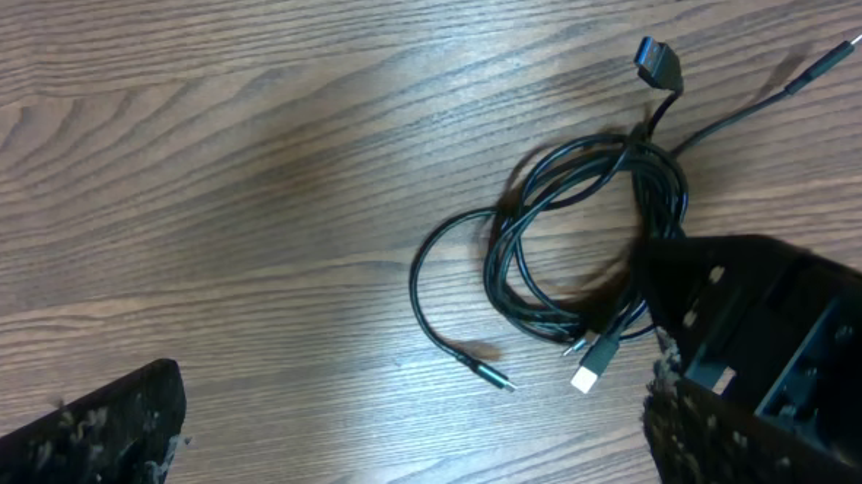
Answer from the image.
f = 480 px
TCP advance needed to reach the thin black plug at pixel column 839, row 53: 23.7 centimeters
TCP advance needed to reach the small plug at pixel column 603, row 350: 17.4 centimeters
lateral and vertical end effector move to the thin black plug at pixel column 839, row 53: right 25.9 centimeters and up 3.8 centimeters
the small plug at pixel column 603, row 350 side relative to gripper (left/right): right
